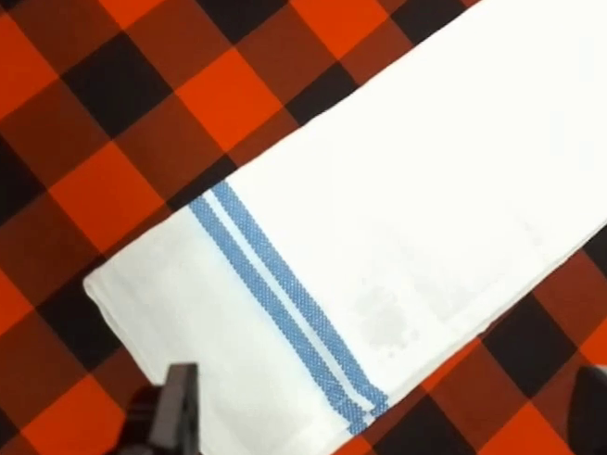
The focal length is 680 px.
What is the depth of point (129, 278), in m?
0.324
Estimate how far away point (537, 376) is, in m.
0.355
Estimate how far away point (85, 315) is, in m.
0.323
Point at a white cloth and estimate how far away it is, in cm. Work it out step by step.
Position in the image: (475, 200)
Opposite edges: (405, 55), (560, 265)
Apparent size = sqrt((560 - 405)^2 + (265 - 55)^2) = 261 px
Real size ≈ 13.9 cm
Distance from the camera = focal length * real size / apparent size = 680 * 13.9 / 261 = 36.2 cm
